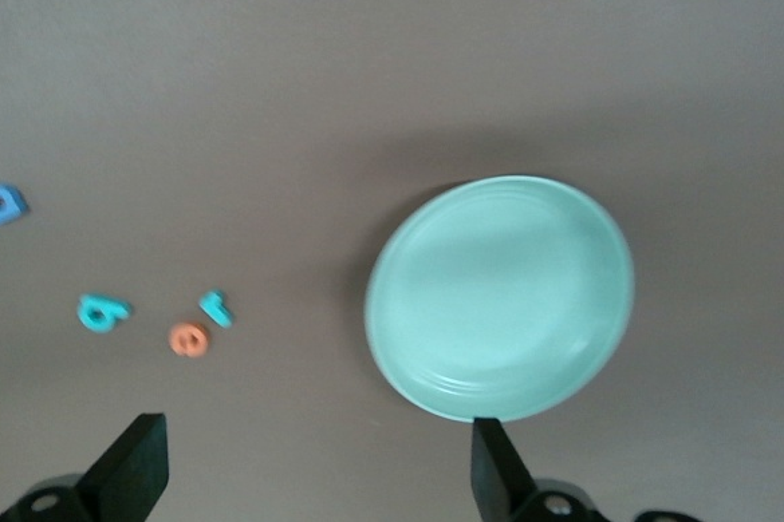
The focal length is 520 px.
In the gripper's forward direction, the gap from the tips to the blue plate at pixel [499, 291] measures twenty-three centimetres.
Relative to the end effector, the blue plate falls on the right.
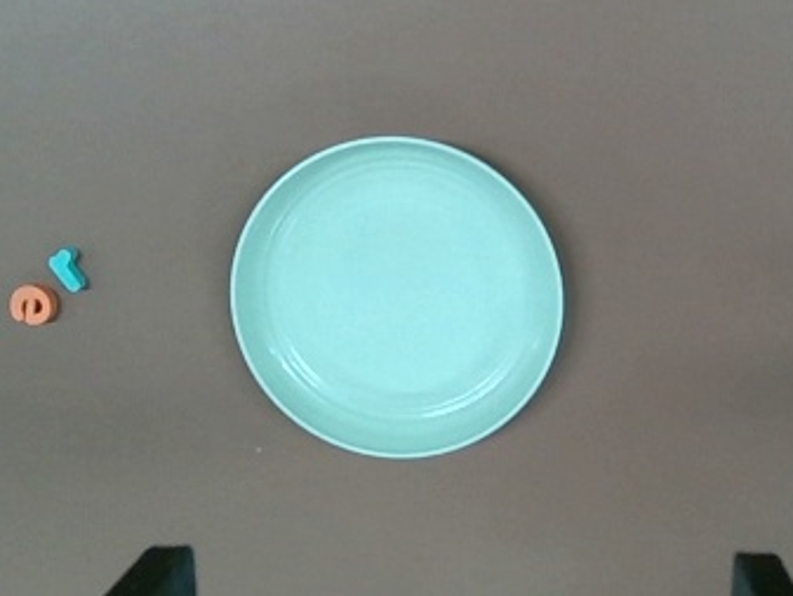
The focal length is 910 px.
In the gripper's forward direction, the gap from the tips to the blue plate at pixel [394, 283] measures forty centimetres.
Relative to the end effector, the blue plate falls on the left.
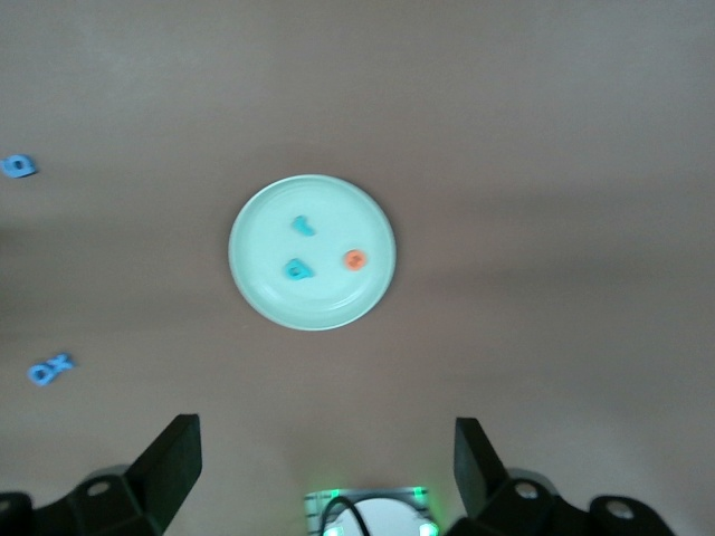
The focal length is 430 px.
In the gripper's forward direction, the gap from the tips to the green plate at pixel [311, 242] measures thirty-nine centimetres.
Relative to the end effector, the green plate falls on the left.
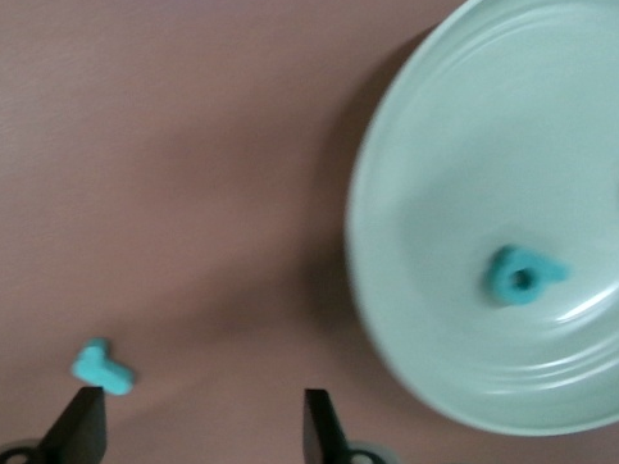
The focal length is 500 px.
In the gripper's forward direction, the gap from the tips to the green plate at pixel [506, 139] measures six centimetres.
Relative to the end effector, the green plate falls on the right.
